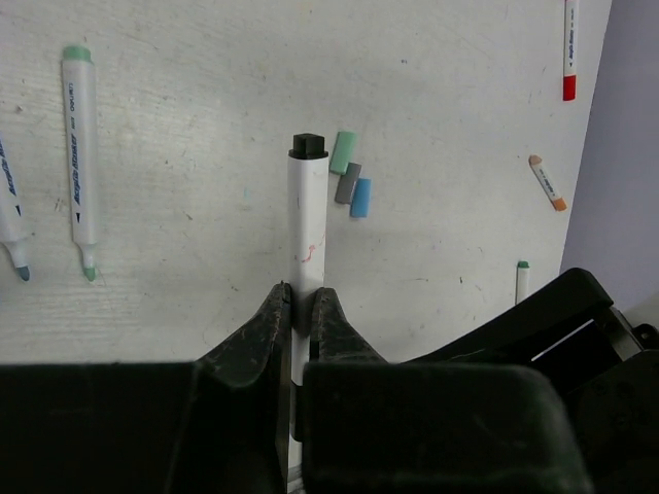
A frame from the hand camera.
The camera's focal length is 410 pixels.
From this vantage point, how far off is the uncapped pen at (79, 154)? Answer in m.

~0.191 m

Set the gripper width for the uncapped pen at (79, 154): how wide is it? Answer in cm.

~1.4 cm

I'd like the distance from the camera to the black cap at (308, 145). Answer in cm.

~11.6 cm

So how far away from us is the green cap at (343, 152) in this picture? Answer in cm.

~29.6 cm

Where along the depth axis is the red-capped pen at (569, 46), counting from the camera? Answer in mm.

~496 mm

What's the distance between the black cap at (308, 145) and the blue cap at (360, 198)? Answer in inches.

~7.9 in

